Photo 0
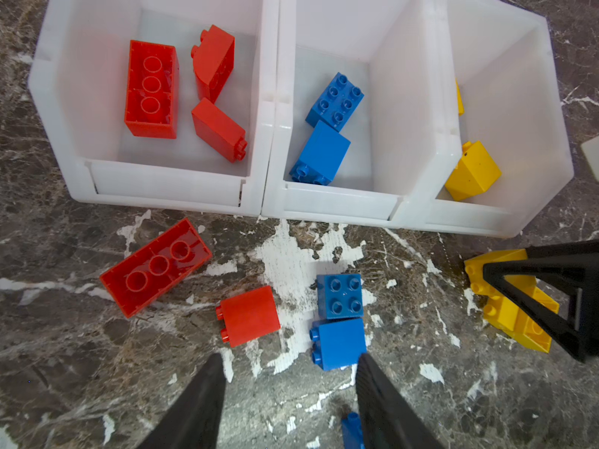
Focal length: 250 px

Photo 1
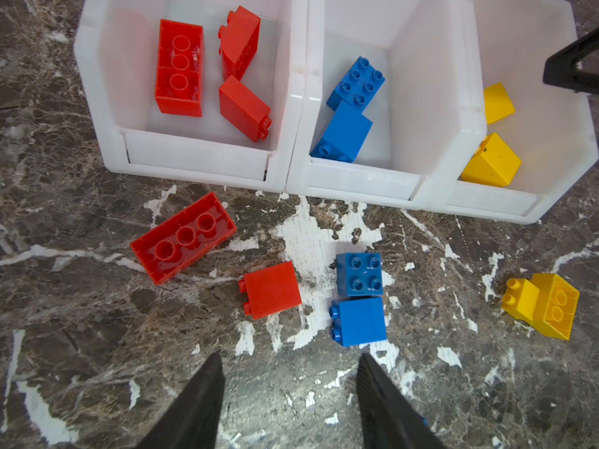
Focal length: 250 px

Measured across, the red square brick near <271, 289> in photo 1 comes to 3.8 cm.
